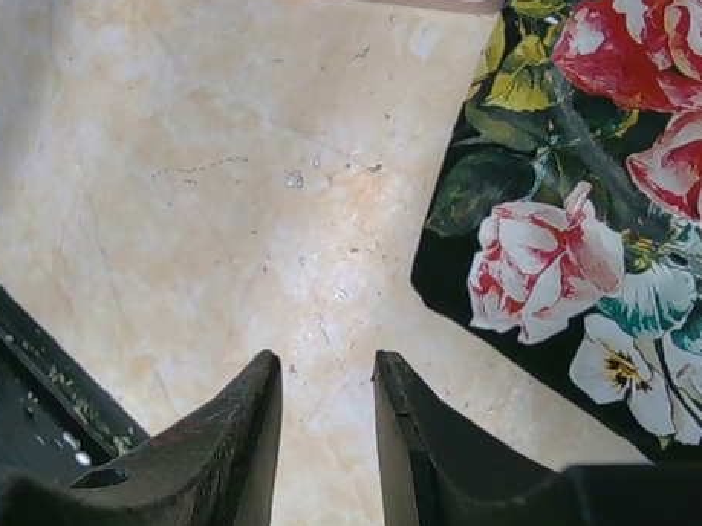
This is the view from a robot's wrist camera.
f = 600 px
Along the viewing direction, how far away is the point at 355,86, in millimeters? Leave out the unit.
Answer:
275
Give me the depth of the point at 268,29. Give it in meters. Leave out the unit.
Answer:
0.302
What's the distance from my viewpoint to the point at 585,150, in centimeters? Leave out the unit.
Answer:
20.0
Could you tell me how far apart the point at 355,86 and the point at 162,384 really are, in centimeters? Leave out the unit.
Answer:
18.8
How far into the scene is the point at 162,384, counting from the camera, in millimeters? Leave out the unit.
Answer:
326
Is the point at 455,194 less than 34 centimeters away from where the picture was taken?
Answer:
yes
